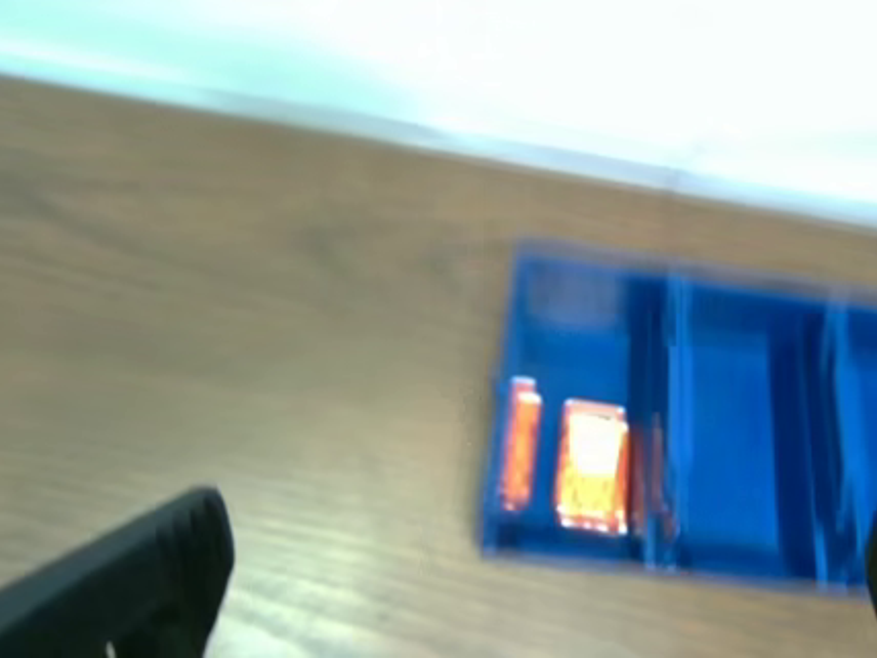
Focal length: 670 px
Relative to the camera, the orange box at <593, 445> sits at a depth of 397 millimetres.
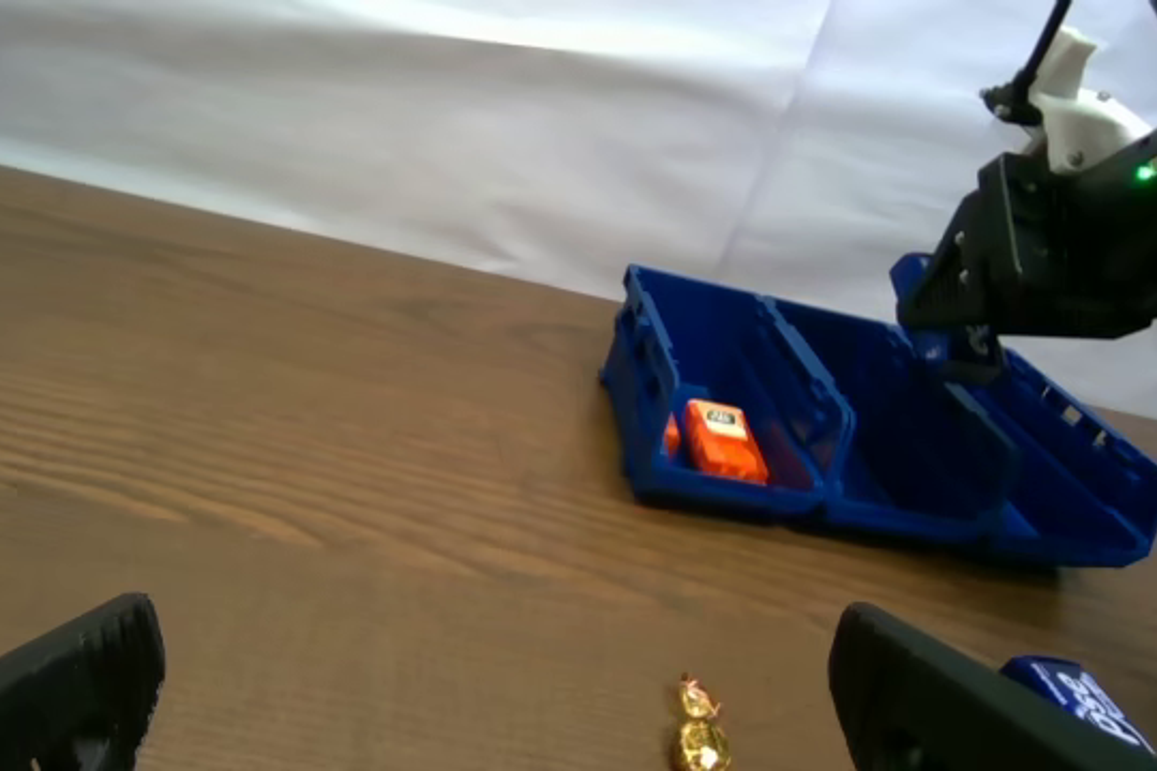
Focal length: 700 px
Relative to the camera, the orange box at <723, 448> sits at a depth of 398 millimetres.
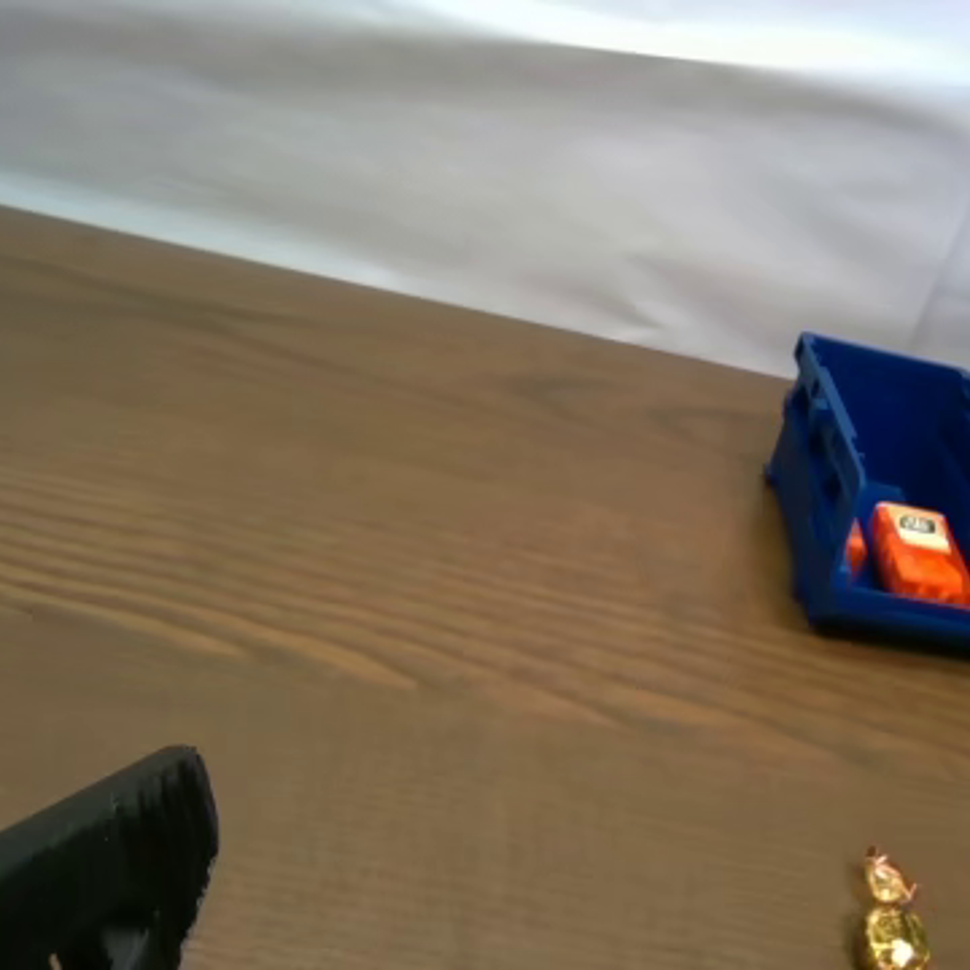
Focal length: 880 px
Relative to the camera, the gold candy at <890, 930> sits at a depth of 266 millimetres.
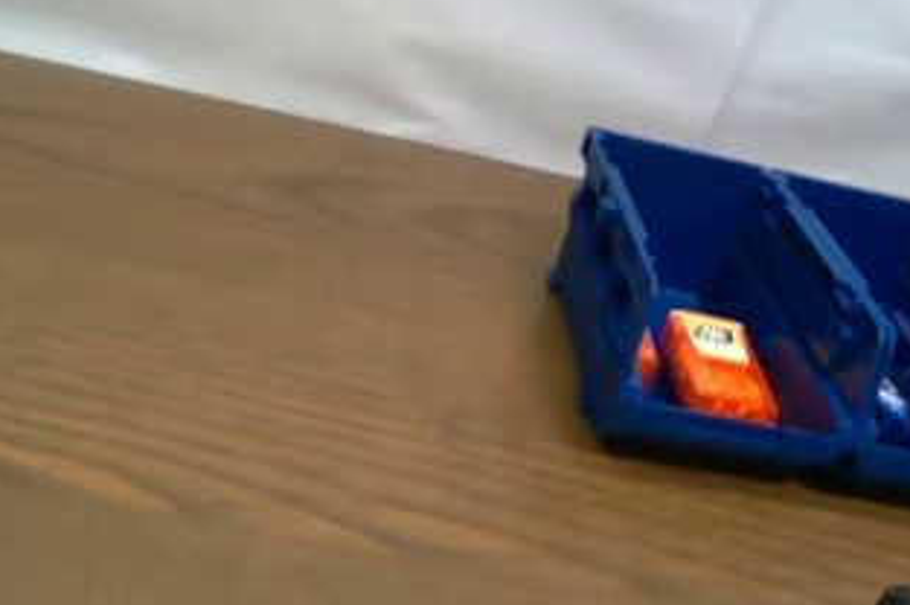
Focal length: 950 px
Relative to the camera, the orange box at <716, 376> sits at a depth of 398 millimetres.
